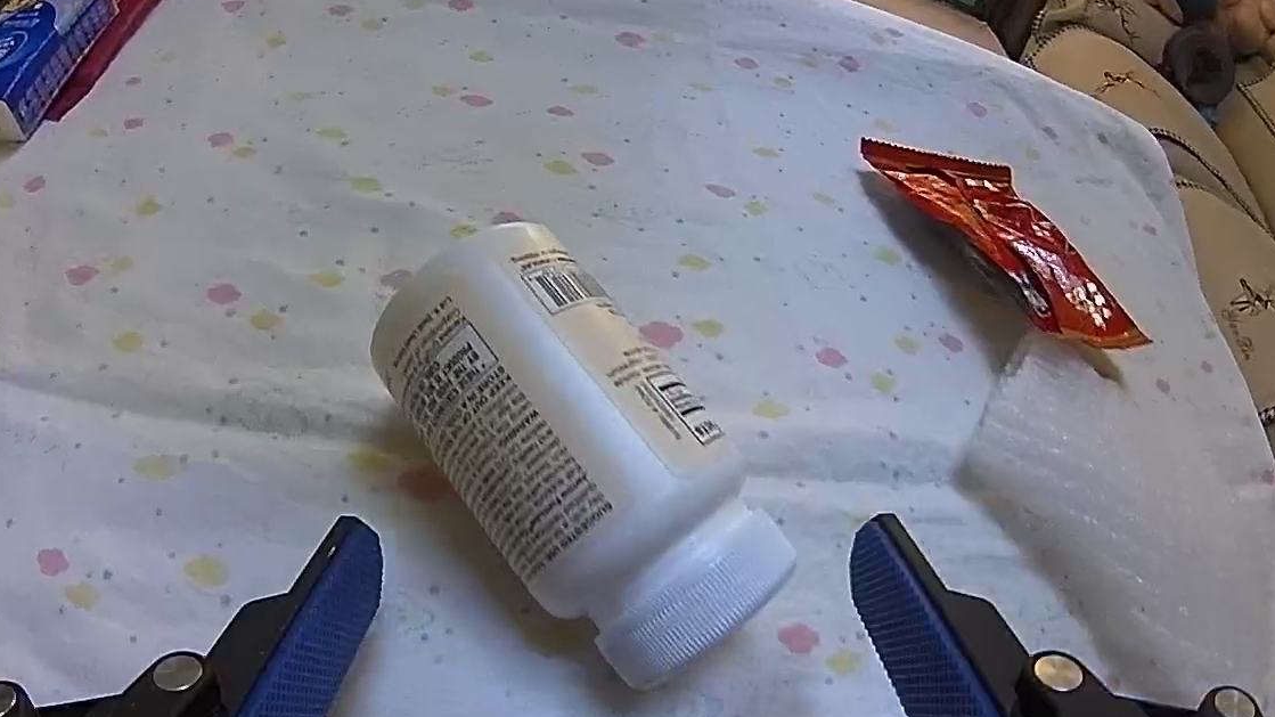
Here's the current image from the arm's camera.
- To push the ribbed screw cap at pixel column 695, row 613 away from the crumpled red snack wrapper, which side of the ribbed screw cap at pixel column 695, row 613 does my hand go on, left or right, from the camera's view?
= right
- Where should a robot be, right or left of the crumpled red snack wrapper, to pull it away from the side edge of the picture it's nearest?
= left
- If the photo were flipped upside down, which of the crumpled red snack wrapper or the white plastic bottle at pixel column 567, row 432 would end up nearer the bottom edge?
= the crumpled red snack wrapper
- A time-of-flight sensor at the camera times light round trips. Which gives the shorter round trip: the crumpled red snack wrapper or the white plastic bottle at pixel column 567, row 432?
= the white plastic bottle
